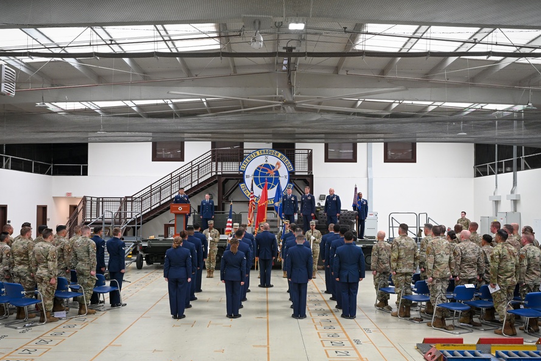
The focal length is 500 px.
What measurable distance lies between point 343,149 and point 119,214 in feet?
37.3

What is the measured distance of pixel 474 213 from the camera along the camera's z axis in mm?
25099

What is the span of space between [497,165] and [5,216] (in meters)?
21.7

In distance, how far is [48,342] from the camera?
7578 millimetres

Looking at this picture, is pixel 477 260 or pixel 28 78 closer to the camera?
pixel 477 260

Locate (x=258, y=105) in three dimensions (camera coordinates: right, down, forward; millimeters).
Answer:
(-512, -3229, 21328)

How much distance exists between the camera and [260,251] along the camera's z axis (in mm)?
12573

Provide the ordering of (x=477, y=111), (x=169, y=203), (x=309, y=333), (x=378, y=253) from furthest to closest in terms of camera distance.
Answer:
(x=169, y=203) → (x=477, y=111) → (x=378, y=253) → (x=309, y=333)

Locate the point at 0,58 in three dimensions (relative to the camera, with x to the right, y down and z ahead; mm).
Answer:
(-6618, -2992, 12035)

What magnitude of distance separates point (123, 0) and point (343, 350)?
6674 millimetres

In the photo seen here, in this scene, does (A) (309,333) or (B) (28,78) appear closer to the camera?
(A) (309,333)

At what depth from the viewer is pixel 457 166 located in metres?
25.4

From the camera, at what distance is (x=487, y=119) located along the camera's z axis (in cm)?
1169

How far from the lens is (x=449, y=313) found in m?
9.38

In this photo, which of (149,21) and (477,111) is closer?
(149,21)

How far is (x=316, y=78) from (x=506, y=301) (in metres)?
8.87

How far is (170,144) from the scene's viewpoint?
81.5 feet

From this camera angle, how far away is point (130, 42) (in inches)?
482

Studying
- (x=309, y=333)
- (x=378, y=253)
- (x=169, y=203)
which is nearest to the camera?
(x=309, y=333)

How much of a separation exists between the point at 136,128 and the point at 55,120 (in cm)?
184

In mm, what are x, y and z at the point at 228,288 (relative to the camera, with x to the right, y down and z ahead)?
(-803, 2078, 9546)

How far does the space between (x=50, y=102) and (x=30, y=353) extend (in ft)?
27.9

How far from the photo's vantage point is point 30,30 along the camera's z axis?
10.9 m
